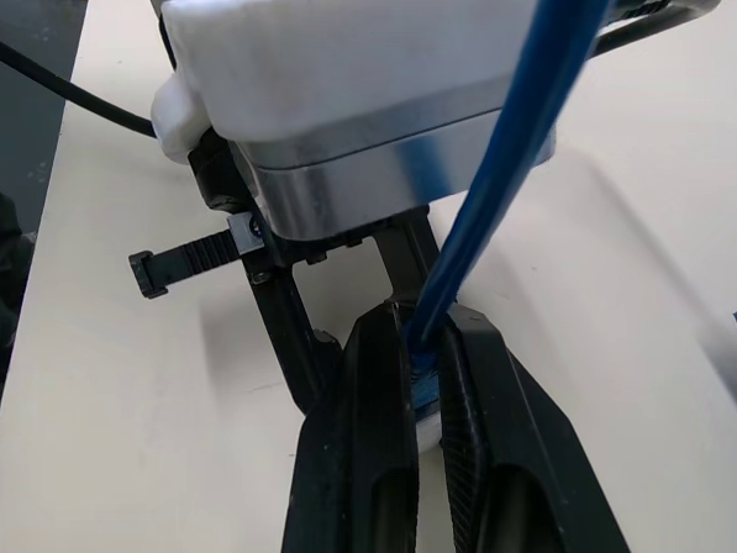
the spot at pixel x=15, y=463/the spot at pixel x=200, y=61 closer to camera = The spot at pixel x=200, y=61.
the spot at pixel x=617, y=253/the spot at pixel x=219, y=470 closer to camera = The spot at pixel x=219, y=470.
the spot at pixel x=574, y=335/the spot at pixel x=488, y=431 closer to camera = The spot at pixel x=488, y=431.
